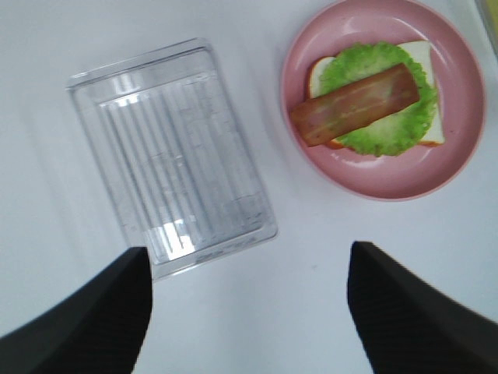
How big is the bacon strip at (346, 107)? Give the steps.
Real size ≈ 12.2 cm
Edges: (297, 128), (414, 81)
Size in the image = sqrt((414 - 297)^2 + (128 - 81)^2) = 126 px
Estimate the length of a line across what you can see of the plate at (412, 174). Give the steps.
Real size ≈ 20.5 cm
Edges: (281, 99), (485, 99)
Size in the image = 485 - 281 = 204 px
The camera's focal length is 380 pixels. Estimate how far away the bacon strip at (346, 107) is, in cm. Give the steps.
Depth = focal length * real size / size in the image = 380 * 12.2 / 126 = 36.8 cm
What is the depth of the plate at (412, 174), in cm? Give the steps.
Depth = focal length * real size / size in the image = 380 * 20.5 / 204 = 38.2 cm
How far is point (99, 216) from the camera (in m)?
0.383
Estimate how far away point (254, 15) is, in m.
0.407
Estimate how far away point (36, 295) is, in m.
0.375
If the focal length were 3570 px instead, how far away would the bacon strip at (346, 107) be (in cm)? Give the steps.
Depth = focal length * real size / size in the image = 3570 * 12.2 / 126 = 345.7 cm
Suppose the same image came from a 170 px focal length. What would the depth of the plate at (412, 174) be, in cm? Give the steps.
Depth = focal length * real size / size in the image = 170 * 20.5 / 204 = 17.1 cm
